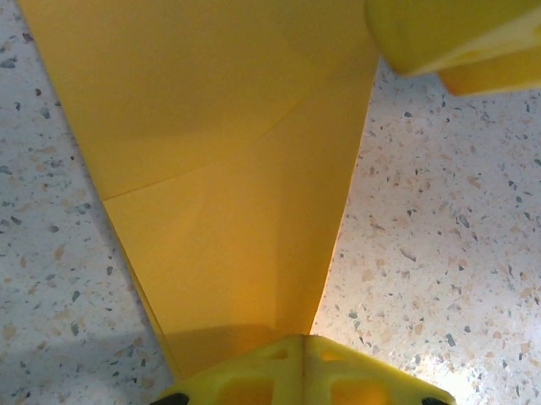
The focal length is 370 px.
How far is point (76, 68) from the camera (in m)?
0.110
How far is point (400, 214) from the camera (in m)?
0.126
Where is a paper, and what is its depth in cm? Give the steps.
Location: (214, 105)
Opposite edges: (97, 188), (372, 75)
Size in pixels = sqrt((372 - 97)^2 + (188 - 75)^2) = 297 px
Real size ≈ 10.1 cm
Distance from the camera = focal length * real size / size in pixels = 370 * 10.1 / 297 = 12.6 cm
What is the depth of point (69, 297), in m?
0.095
